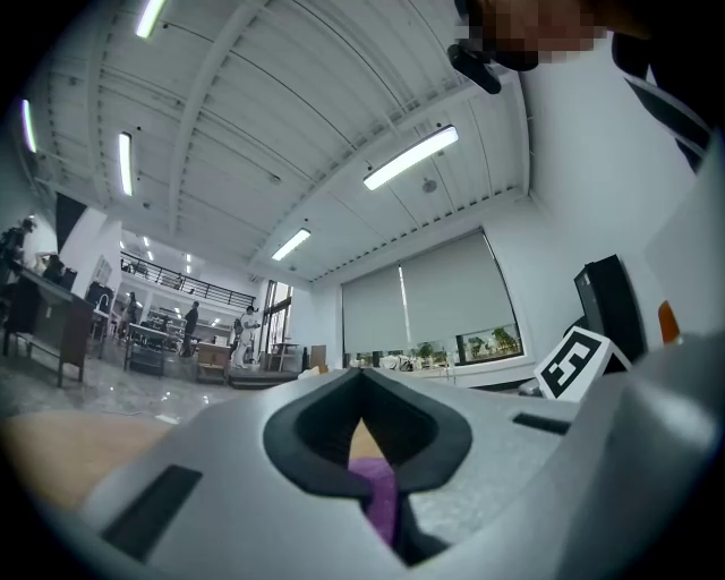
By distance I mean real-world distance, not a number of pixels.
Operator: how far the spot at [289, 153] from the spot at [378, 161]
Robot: It comes to 1.15 meters.
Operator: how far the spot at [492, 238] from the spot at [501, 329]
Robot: It comes to 1.50 meters.
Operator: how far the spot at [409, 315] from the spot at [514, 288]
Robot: It comes to 1.85 meters.
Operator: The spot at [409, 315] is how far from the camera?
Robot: Around 3.17 meters.
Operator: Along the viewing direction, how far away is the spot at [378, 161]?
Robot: That's 1.94 meters.
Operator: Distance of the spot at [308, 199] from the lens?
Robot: It's 2.30 meters away.
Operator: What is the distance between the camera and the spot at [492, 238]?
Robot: The spot at [492, 238] sits about 2.42 meters away.
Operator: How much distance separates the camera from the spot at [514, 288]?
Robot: Somewhere near 2.04 meters.
